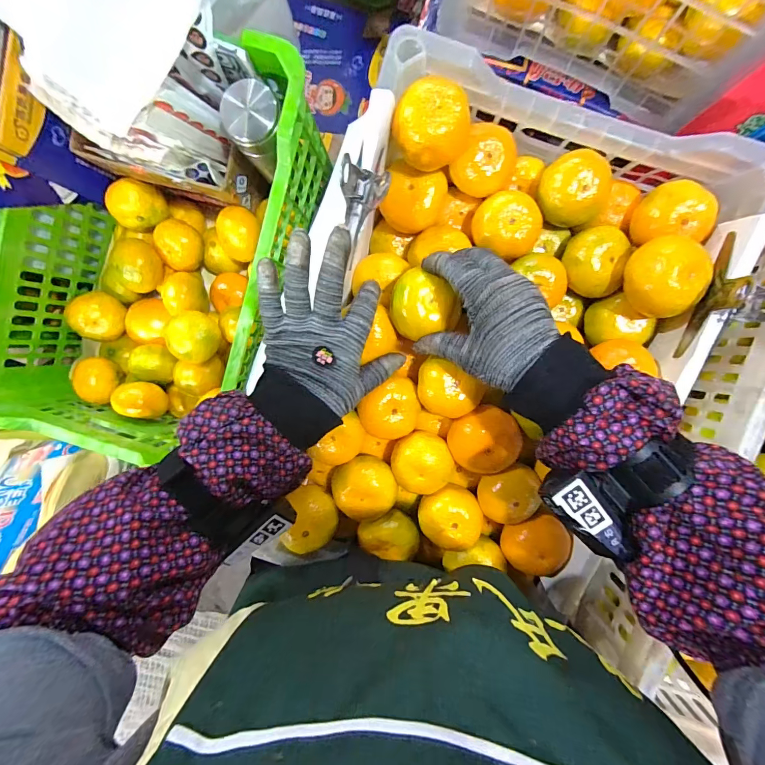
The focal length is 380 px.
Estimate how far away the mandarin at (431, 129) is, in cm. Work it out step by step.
Opposite edges: (431, 75), (431, 172)
True size ≈ 8.8 cm
Size in the image = 172 - 75 = 97 px
Distance from the camera = focal length × true size / size in the image = 380 × 8.8 / 97 = 34.5 cm
